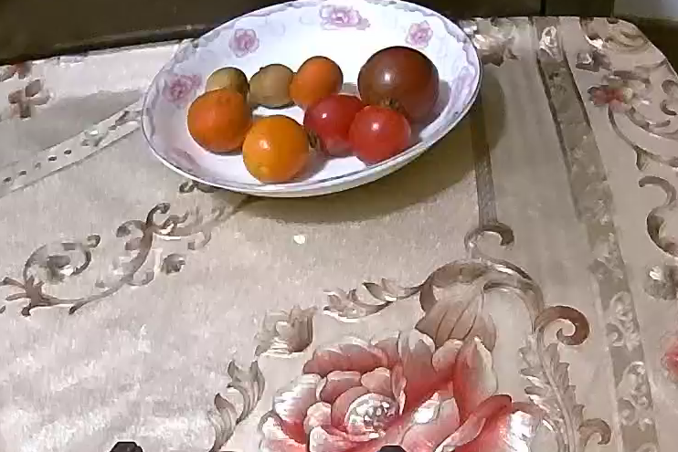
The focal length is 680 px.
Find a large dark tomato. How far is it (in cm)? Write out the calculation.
Location: (397, 78)
Edge pixels: (363, 65), (438, 94)
Size in pixels = √((438 - 363)² + (94 - 65)²) = 80 px
Physical size ≈ 4.1 cm
Depth = focal length × physical size / size in pixels = 680 × 4.1 / 80 = 34.8 cm
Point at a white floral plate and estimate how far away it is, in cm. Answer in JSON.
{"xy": [346, 28], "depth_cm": 39.7}
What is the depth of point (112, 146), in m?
0.399
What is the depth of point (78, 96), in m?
0.441
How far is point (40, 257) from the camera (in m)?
0.348
